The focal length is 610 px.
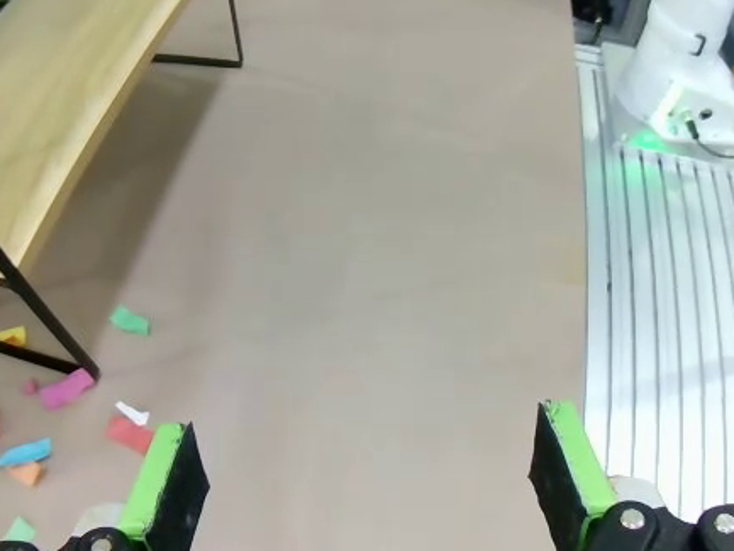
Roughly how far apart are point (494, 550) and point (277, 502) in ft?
0.539

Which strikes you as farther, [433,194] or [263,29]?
[263,29]

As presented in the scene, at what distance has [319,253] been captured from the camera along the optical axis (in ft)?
1.804

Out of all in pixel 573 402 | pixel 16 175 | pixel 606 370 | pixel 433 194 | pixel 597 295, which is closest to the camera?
pixel 16 175

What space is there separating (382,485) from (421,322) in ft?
0.465

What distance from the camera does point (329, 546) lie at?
1.371ft

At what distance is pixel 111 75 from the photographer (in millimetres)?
438

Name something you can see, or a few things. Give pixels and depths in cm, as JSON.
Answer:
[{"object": "shelf", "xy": [33, 82], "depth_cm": 43.7}]

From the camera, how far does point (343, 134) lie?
0.628m

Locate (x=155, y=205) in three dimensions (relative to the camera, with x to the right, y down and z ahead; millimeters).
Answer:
(-207, -67, 574)

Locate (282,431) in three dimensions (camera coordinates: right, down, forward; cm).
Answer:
(-6.4, 12.1, 46.2)

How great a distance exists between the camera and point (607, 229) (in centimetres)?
75.2

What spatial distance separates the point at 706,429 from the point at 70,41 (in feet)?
2.481

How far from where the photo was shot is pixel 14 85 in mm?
435

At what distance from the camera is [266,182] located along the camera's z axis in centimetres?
59.1

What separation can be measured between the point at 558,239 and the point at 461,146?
0.143 metres

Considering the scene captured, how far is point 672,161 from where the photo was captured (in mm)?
816

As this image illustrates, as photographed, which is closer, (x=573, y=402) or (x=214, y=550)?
(x=214, y=550)
